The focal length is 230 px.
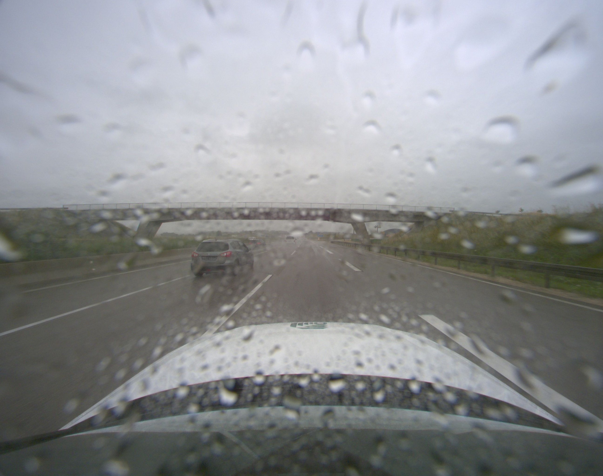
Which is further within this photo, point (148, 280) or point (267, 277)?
point (267, 277)

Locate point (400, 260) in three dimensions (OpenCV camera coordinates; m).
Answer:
(6.23, 1.54, 14.80)

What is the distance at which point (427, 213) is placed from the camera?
1678 inches

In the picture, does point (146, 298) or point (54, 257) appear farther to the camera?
point (54, 257)

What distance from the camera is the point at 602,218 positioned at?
412 inches

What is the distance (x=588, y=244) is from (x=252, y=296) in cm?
1381

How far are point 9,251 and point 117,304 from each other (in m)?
6.55

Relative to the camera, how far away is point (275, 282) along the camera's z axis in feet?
25.2

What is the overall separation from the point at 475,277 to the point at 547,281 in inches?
95.9

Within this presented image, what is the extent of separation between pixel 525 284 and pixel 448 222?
120 ft

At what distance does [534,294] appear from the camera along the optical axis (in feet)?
18.8

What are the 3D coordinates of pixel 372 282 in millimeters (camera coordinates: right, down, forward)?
(2205, 1502, 7437)

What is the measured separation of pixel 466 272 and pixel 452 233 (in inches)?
462

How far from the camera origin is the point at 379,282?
25.1ft

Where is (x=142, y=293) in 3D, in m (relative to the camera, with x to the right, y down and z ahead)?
(-4.65, 1.59, 6.41)

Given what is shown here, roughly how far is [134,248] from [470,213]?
48.7 m

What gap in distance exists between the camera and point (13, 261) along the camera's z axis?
8002 millimetres

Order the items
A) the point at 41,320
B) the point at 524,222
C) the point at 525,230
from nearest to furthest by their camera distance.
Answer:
the point at 41,320
the point at 525,230
the point at 524,222

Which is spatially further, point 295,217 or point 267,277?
point 295,217

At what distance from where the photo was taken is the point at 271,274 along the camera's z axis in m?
9.36

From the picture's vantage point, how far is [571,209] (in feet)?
42.6

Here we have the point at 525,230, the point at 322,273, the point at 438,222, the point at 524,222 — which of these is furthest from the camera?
the point at 438,222

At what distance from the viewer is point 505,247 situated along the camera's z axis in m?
13.2
